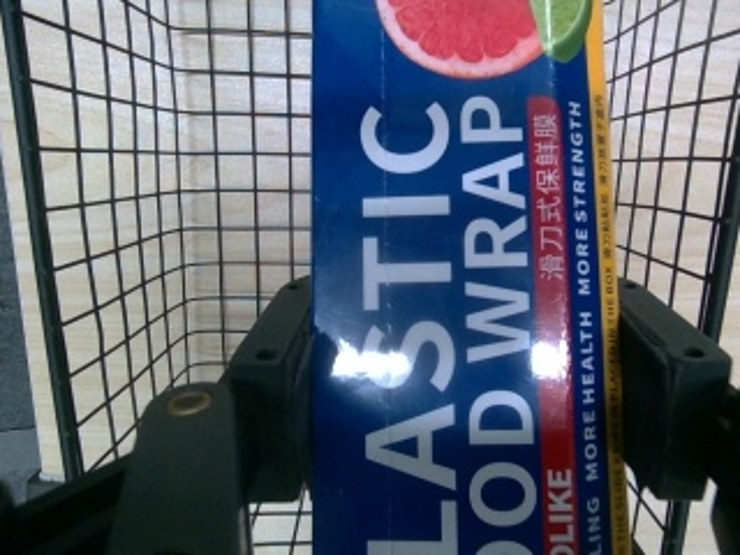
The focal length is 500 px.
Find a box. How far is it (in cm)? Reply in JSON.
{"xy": [468, 465], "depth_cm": 7.1}
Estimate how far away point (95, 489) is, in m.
0.064
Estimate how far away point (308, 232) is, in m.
0.182
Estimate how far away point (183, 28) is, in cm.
16.3
